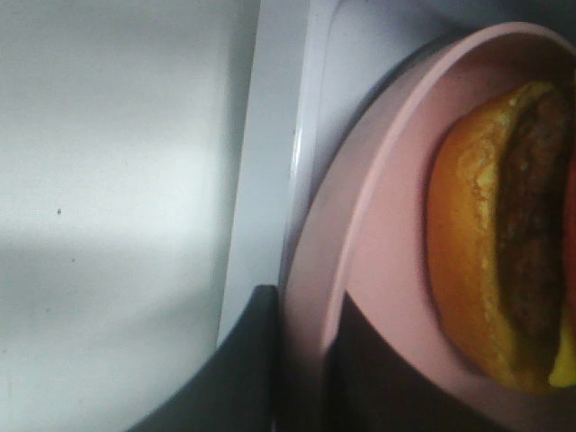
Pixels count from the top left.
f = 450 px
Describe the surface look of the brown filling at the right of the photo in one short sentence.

It is mottled, with lighter and darker brown patches.

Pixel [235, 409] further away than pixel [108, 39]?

no

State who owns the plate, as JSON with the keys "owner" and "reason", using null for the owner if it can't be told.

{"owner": null, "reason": "The photo doesn't show who owns the plate, so I can't tell."}

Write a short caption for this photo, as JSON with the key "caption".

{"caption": "A dark gripper at the rim of a pink plate holding a bun with a brown filling"}

